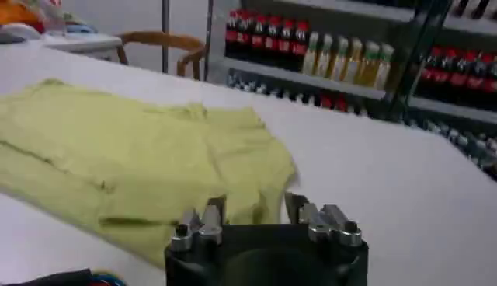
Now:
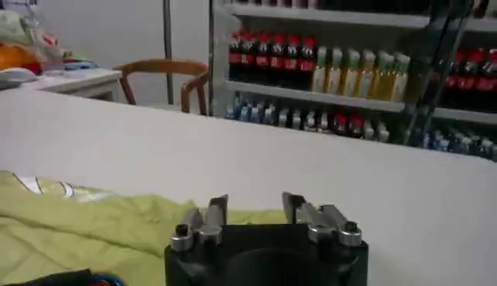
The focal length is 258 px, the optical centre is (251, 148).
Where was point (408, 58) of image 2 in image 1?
[391, 49]
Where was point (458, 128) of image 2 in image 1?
[431, 118]
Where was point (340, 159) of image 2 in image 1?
[315, 124]
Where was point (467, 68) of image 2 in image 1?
[443, 63]
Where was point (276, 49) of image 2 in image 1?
[271, 30]
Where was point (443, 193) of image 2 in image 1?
[393, 152]
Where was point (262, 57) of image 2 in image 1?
[258, 37]
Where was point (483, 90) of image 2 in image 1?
[455, 84]
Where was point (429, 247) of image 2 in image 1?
[370, 182]
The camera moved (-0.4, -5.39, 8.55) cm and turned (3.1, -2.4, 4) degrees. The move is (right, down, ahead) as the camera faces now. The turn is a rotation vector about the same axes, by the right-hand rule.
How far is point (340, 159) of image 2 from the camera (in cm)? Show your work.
Match in image 1: (315, 124)
Lens distortion: small
Without the rotation = (315, 124) rotated by (-3.1, 2.4, -4) degrees = (325, 133)
Disparity in y = 133 - 159 = -26 px
Pixels from centre = 133 - 148 = -15 px
Depth = (focal length · move down - pixels from centre · move ahead) / disparity = (258 · (-5.39) - (-15) · 8.55) / (-26) = (-1390.62 - (-128.25)) / (-26) = -1262.37 / (-26) = 48.6 cm
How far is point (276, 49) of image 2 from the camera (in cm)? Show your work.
Match in image 1: (271, 30)
Lens distortion: small
Without the rotation = (271, 30) rotated by (-3.1, 2.4, -4) degrees = (274, 45)
Disparity in y = 45 - 49 = -4 px, too small to triangulate
Depth by eye ≈ 124.3 cm
